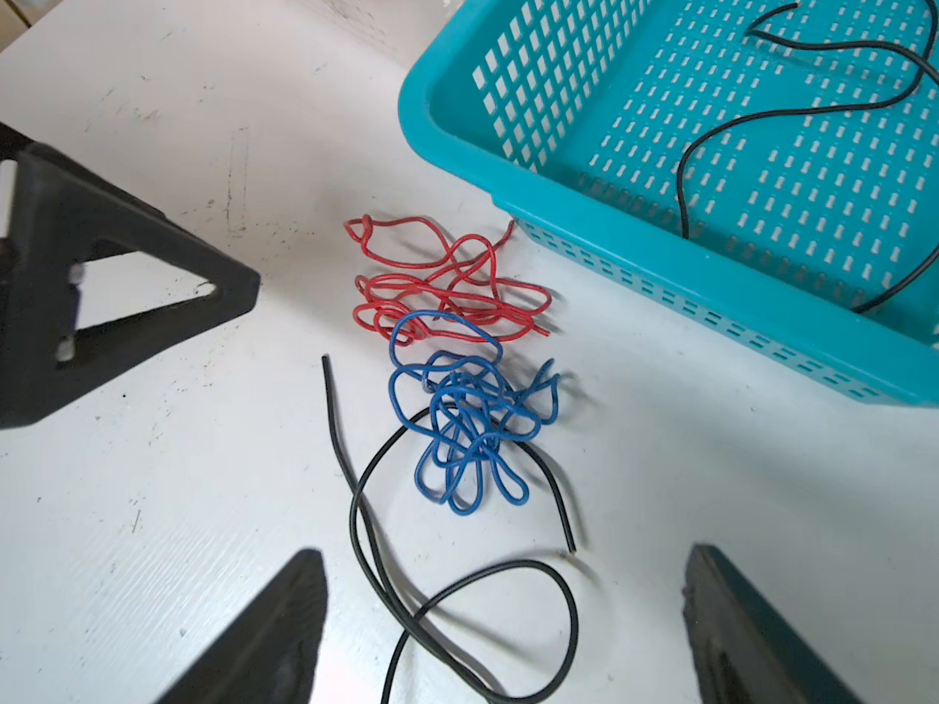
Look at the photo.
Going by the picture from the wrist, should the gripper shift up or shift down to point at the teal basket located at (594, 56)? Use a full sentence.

Pointing the TCP at the teal basket means moving it in the image up.

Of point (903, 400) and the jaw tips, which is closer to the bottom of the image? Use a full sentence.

The jaw tips are closer to the bottom edge than point (903, 400).

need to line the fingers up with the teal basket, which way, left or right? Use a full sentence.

Relative to the end effector, the teal basket falls on the right.

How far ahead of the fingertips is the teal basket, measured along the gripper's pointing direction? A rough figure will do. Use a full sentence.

Counting only the direction the gripper points, the teal basket is ahead of the jaw tips by 10 inches.

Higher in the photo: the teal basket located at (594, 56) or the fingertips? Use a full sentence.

In the photo, the teal basket located at (594, 56) appears higher than the fingertips.

